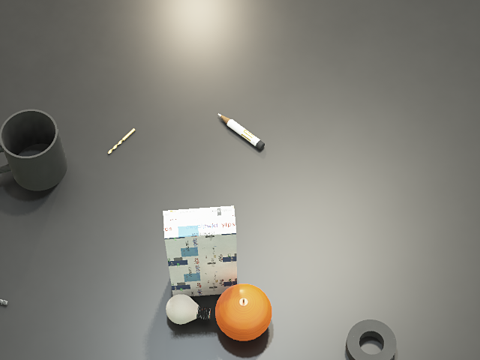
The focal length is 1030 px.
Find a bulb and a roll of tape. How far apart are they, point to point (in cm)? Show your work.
Bulb: pixel (185, 310), depth ≈ 132.3 cm
Roll of tape: pixel (374, 331), depth ≈ 132.7 cm
Gap across the image ≈ 24.5 cm
Depth gap = 132.7 - 132.3 = 0.4 cm
Distance = sqrt(gap across the image^2 + depth gap^2) = sqrt(24.5^2 + 0.4^2) = 24.5 cm
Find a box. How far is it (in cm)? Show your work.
Location: (201, 250)
Edge pixels: (167, 254), (236, 249)
Size in the image = sqrt((236 - 167)^2 + (254 - 249)^2) = 69 px
Physical size ≈ 8.4 cm
Depth = focal length * physical size / size in the image = 1030 * 8.4 / 69 = 125.4 cm
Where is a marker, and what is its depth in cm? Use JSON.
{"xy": [243, 132], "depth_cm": 148.6}
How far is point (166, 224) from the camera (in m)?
1.224
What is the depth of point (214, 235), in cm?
121.9
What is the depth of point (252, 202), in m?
1.441
